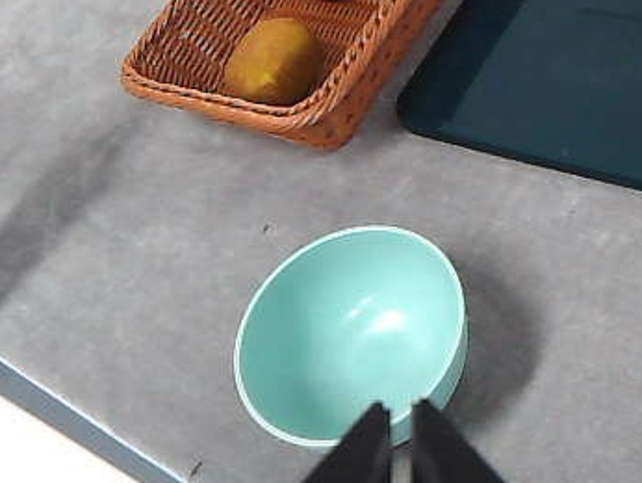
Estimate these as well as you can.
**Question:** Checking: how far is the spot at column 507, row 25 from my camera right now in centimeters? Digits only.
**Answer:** 55.7

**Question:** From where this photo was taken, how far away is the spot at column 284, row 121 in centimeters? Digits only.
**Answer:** 50.5

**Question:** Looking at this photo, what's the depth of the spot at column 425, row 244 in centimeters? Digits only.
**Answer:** 41.9

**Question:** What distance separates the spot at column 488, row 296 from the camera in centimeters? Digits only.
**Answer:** 45.0

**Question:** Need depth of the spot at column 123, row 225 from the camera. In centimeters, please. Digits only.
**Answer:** 60.6

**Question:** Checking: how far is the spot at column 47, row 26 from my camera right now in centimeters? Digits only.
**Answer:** 80.8

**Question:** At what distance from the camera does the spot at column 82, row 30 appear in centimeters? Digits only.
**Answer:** 77.9

